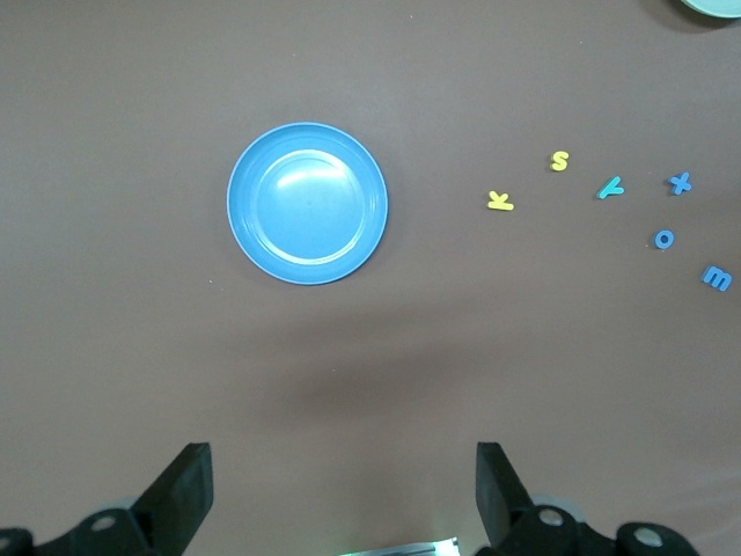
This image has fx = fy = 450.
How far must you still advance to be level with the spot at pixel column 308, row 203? 416 millimeters more.
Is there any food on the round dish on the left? No, the dish is empty.
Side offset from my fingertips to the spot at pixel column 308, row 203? Best guess: 73 millimeters to the left.
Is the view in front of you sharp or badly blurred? Fairly sharp, with soft reflections.
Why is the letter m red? It's blue, not red.
